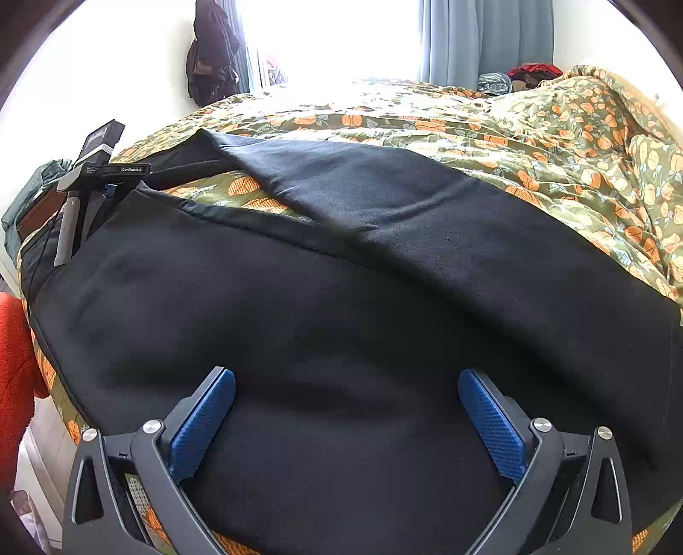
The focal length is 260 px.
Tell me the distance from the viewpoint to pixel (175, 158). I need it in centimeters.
33.8 centimeters, roughly.
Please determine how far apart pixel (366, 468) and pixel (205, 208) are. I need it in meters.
0.220 meters or so.
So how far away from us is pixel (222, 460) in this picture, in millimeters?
I'd say 77 millimeters.
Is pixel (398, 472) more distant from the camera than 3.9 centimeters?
Yep
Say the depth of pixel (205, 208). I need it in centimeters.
Pixel (205, 208) sits about 19.5 centimeters away.
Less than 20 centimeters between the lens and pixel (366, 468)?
Yep
